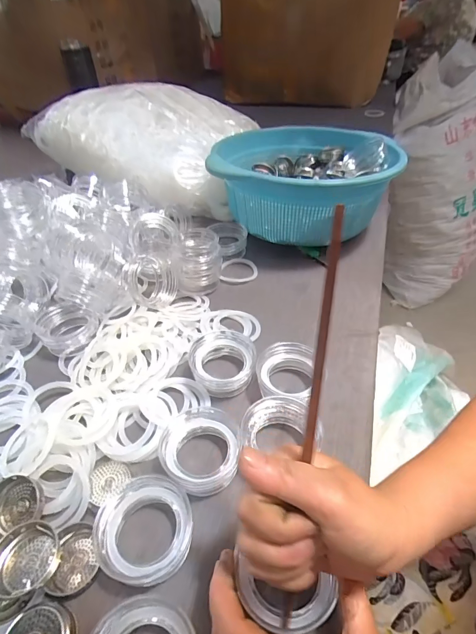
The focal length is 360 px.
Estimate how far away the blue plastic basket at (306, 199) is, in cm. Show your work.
Opposite edges: (205, 165), (406, 165)
True size ≈ 32.5 cm
Size in the image = 406 - 205 = 201 px
Depth = focal length × true size / size in the image = 360 × 32.5 / 201 = 58.2 cm
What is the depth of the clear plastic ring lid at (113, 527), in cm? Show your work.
Opposite edges: (143, 475), (143, 587)
True size ≈ 8.4 cm
Size in the image = 587 - 475 = 112 px
Depth = focal length × true size / size in the image = 360 × 8.4 / 112 = 27.0 cm
